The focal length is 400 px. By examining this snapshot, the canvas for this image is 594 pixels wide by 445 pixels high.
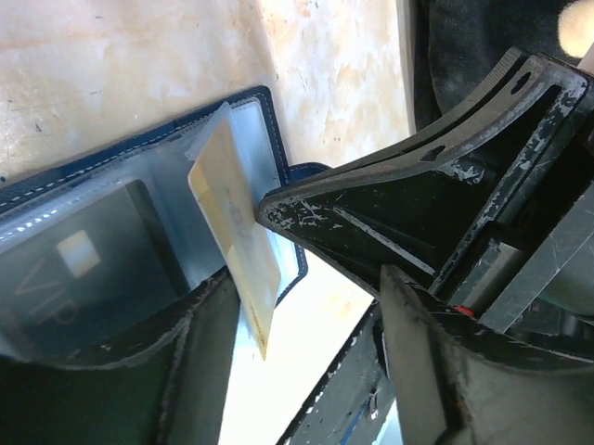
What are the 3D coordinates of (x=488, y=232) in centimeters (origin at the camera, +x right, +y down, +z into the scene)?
(6.3, 0.3, 12.9)

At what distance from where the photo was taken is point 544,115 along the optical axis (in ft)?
0.365

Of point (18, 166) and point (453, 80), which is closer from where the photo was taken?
point (18, 166)

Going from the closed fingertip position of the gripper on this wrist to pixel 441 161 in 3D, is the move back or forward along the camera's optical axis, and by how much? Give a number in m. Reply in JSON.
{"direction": "back", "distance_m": 0.018}

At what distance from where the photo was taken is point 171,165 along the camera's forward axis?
13.7 cm

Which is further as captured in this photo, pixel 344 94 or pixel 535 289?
pixel 344 94

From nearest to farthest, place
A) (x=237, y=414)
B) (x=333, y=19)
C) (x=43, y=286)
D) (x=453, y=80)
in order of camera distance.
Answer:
(x=43, y=286)
(x=237, y=414)
(x=333, y=19)
(x=453, y=80)

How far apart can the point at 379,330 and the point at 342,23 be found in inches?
8.98

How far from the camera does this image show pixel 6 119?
105 millimetres

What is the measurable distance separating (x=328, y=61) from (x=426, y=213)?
12.3 cm

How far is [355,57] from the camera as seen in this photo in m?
0.256

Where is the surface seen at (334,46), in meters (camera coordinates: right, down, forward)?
(0.022, -0.103, 0.233)

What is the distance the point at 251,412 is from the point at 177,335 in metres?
0.142

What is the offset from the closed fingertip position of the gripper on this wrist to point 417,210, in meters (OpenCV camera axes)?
(0.041, -0.024, 0.003)

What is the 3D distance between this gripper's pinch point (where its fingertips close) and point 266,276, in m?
0.036

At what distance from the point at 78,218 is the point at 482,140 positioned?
120 millimetres

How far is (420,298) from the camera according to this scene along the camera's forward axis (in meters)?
0.107

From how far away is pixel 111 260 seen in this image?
4.78 inches

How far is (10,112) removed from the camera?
106 mm

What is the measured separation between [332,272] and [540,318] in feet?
0.565

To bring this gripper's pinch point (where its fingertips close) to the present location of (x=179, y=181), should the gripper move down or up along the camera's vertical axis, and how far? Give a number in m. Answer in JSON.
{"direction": "up", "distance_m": 0.034}

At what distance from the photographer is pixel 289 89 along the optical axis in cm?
20.2

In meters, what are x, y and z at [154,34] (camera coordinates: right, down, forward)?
(-0.049, -0.064, 0.138)

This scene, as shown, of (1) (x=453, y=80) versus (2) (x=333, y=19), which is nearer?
(2) (x=333, y=19)

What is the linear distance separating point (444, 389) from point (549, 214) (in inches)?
3.00

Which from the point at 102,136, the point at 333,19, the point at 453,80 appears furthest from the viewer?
the point at 453,80

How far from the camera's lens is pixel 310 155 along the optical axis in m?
0.225
